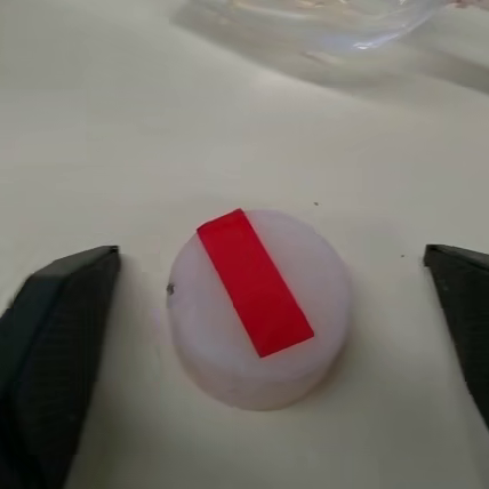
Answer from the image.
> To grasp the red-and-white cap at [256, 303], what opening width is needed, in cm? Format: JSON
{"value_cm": 3.5}
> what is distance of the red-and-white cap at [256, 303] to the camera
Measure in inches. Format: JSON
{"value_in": 3.2}
